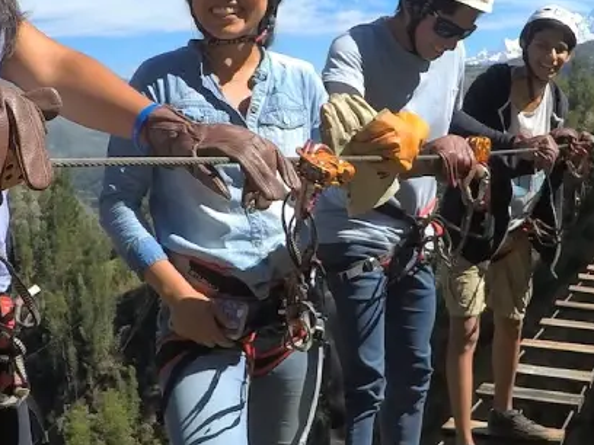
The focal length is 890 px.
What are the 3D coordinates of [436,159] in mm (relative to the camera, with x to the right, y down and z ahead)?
(477, -217, 2994)

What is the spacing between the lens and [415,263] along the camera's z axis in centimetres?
312

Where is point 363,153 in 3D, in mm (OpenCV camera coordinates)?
(197, -204, 2588)

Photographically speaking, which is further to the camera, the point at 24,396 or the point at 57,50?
the point at 57,50

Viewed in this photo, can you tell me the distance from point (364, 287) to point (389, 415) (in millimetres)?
676

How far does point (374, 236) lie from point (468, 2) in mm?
875

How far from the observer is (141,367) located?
53617 mm

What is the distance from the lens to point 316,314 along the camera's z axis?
2.37m

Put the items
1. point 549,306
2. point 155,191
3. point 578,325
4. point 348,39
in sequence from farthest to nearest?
1. point 549,306
2. point 578,325
3. point 348,39
4. point 155,191

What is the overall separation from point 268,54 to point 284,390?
924 mm

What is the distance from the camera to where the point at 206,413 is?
7.05 feet

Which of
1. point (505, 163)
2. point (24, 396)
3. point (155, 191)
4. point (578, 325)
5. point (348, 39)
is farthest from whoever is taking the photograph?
point (578, 325)

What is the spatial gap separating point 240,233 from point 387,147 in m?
0.54

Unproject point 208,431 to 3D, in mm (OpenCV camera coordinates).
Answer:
(-201, 488, 2135)

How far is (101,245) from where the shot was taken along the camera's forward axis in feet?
181

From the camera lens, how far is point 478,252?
3746 millimetres

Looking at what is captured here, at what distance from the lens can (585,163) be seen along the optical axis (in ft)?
14.2

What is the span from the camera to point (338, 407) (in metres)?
2.96

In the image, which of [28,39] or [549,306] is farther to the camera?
[549,306]

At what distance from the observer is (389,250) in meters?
3.01

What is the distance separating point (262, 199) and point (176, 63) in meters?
0.57

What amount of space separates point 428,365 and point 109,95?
5.93ft

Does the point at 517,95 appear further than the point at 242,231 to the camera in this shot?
Yes
